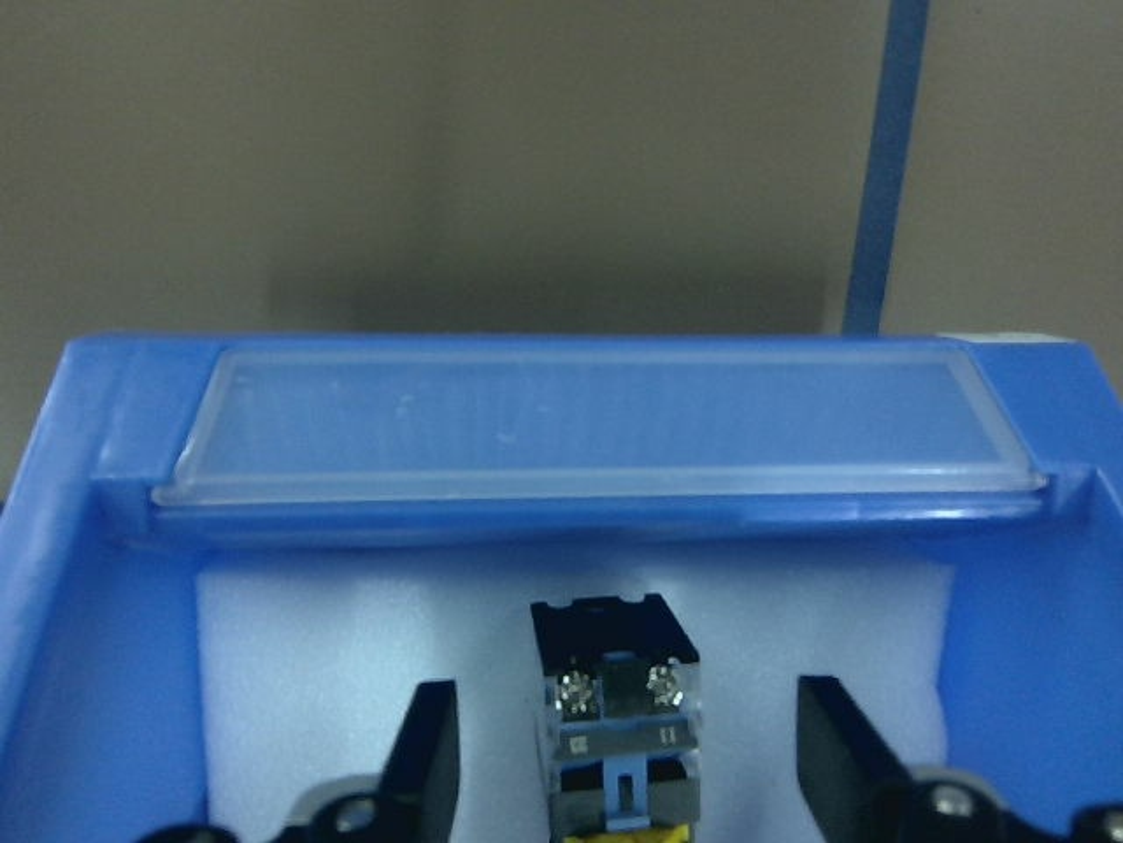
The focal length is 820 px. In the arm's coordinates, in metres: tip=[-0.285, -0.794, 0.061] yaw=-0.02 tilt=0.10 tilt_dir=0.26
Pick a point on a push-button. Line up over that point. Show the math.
Push-button: at (615, 703)
Spot straight below the gripper: (625, 715)
Error right in the picture ≈ -0.002 m
Error up in the picture ≈ 0.004 m
Picture right, in the arm's axes = (cos(yaw), sin(yaw)) = (cos(-0.02), sin(-0.02)) = (1.000, -0.020)
Picture up, in the arm's axes = (-sin(yaw), cos(yaw)) = (0.020, 1.000)
Move = error right × picture right + error up × picture up = -0.002 × (1.000, -0.020) + 0.004 × (0.020, 1.000) = (-0.002, 0.004) m
Goal = tip + move = (-0.285, -0.794) + (-0.002, 0.004) = (-0.287, -0.790) m
Distance to move = √((-0.002)² + 0.004²) = 0.004 m
Lined up before the move (within 0.02 m)? 0.004 < 0.02, so yes
